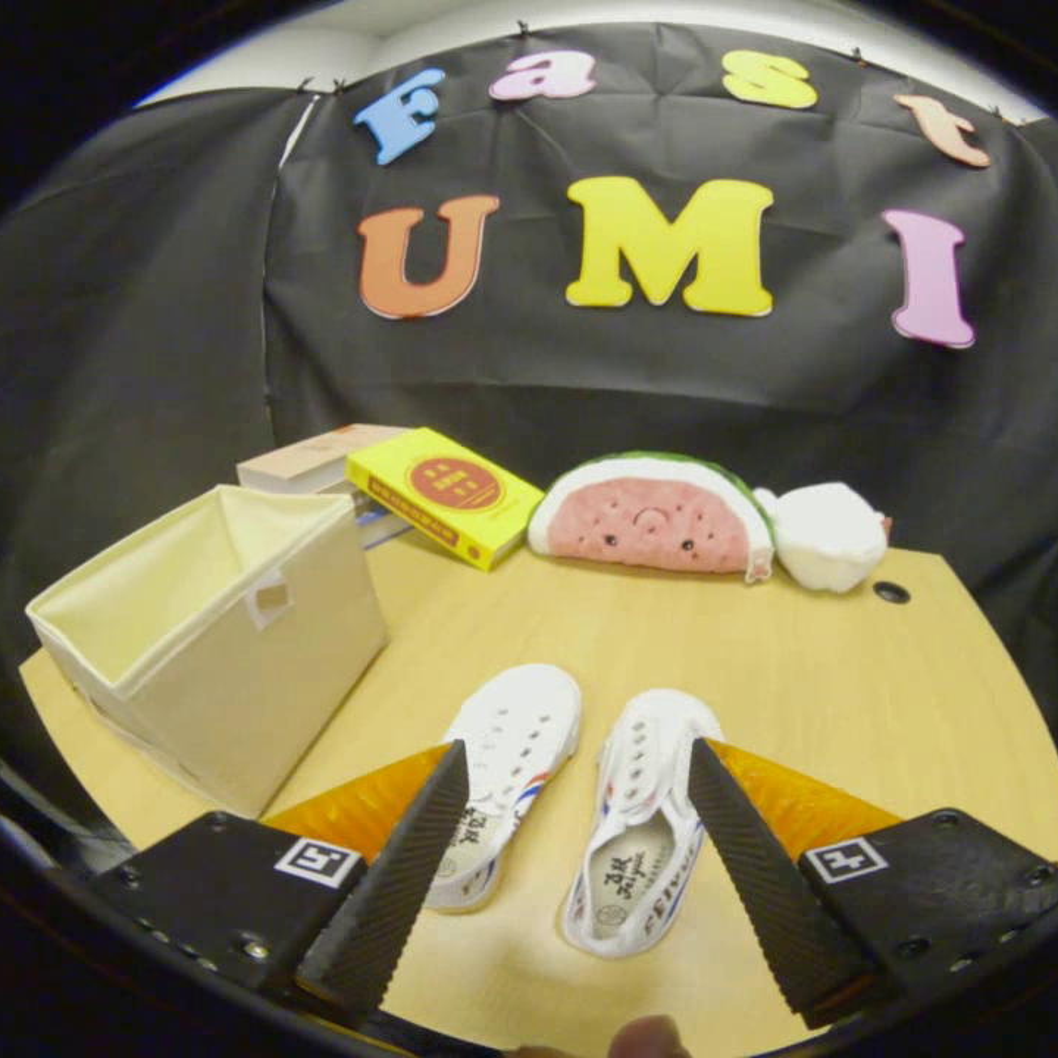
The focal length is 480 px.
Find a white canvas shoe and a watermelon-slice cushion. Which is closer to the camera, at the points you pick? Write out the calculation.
White canvas shoe: pixel (647, 832), depth ≈ 19.5 cm
Watermelon-slice cushion: pixel (647, 509), depth ≈ 53.3 cm
Depths: 19.5 < 53.3
Closer to the camera: white canvas shoe
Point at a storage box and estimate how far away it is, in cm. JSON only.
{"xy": [209, 629], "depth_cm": 18.5}
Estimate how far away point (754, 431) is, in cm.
76.6
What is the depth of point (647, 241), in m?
0.653
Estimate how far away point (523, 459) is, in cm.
88.1
